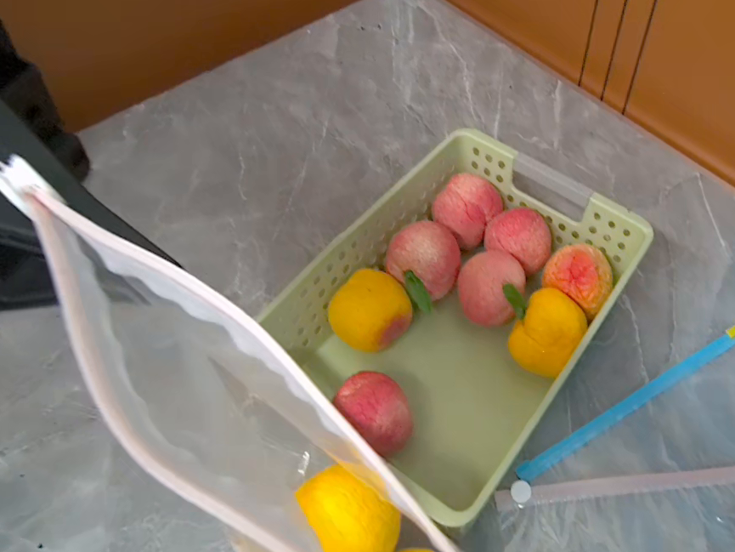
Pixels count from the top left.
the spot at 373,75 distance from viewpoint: 74.5 cm
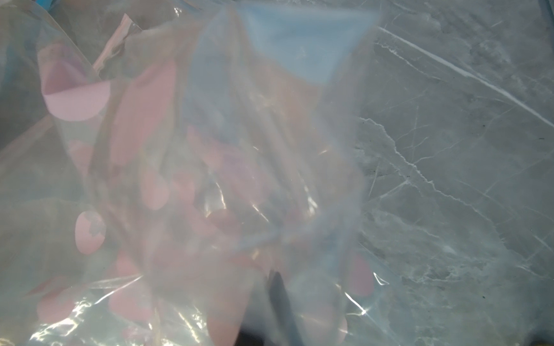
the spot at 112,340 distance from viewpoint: 16.4 cm
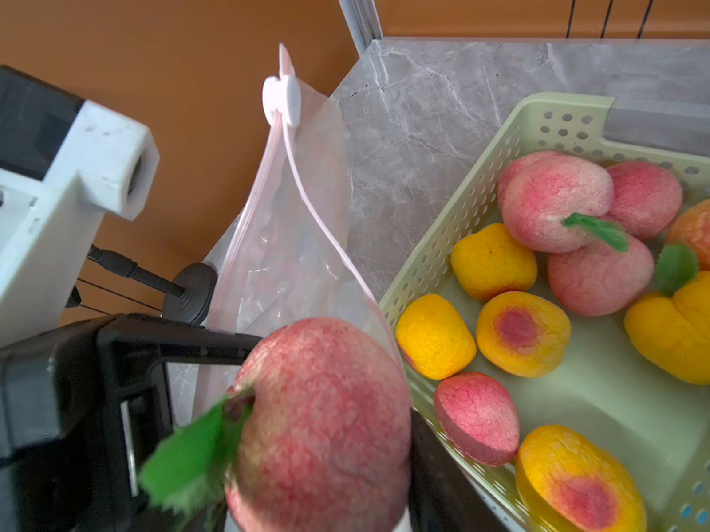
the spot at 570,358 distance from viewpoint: 27.0 cm
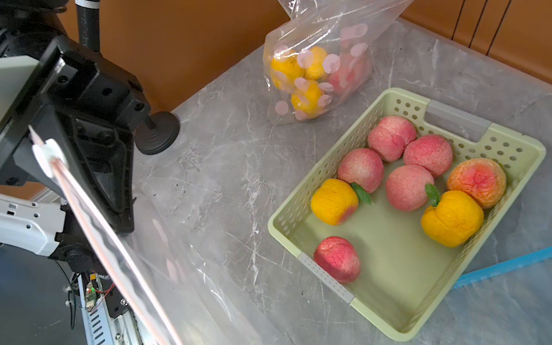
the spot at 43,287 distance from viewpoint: 51.9 cm
